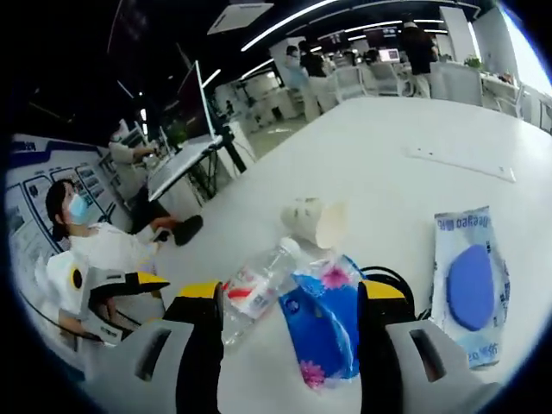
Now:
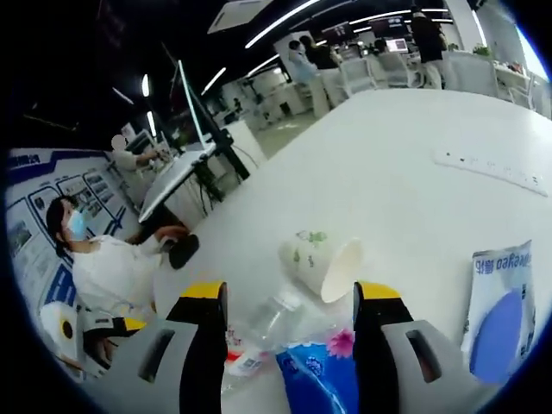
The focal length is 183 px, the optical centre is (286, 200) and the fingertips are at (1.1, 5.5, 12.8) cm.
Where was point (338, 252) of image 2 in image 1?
[327, 205]
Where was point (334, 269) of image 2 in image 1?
[325, 218]
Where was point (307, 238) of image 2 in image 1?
[303, 200]
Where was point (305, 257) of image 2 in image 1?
[302, 212]
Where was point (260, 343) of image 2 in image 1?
[268, 280]
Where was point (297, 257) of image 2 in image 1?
[296, 213]
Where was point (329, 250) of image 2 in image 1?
[321, 204]
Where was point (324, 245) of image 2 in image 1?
[317, 203]
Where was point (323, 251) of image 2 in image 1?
[316, 207]
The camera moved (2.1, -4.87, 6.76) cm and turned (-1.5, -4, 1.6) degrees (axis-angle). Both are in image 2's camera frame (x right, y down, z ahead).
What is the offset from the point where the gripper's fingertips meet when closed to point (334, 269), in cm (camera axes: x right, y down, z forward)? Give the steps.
Match in image 1: (325, 218)
Lens distortion: too large to triangulate
Estimated depth: about 15.5 cm
Right of the camera: about 4.3 cm
Down from the camera: about 6.3 cm
From the fingertips = (right, down, depth) - fingertips = (4.3, 6.3, 15.5) - (1.1, 5.5, 12.8) = (3.2, 0.8, 2.7) cm
Between the fingers? no
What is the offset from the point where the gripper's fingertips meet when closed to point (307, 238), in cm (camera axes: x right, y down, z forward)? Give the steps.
Match in image 1: (303, 200)
Lens distortion: small
Without the rotation = (303, 200) rotated by (1.5, 4, -1.6) degrees = (316, 195)
Parallax in y = 195 - 238 = -43 px
Pixels from centre = 195 - 200 = -5 px
Depth = (focal length * move down - pixels from centre * move ahead) / parallax = (183 * (-4.87) - (-5) * 6.76) / (-43) = (-891.21 - (-33.8)) / (-43) = -857.41 / (-43) = 19.9 cm
Right of the camera = (x - centre x) * depth / focal length = (307 - 286) * 19.9 / 183 = 2.3 cm
Down from the camera = (y - centre y) * depth / focal length = (238 - 200) * 19.9 / 183 = 4.1 cm
From the fingertips = (right, down, depth) - fingertips = (2.3, 4.1, 19.9) - (1.1, 5.5, 12.8) = (1.2, -1.4, 7.1) cm
Between the fingers? no
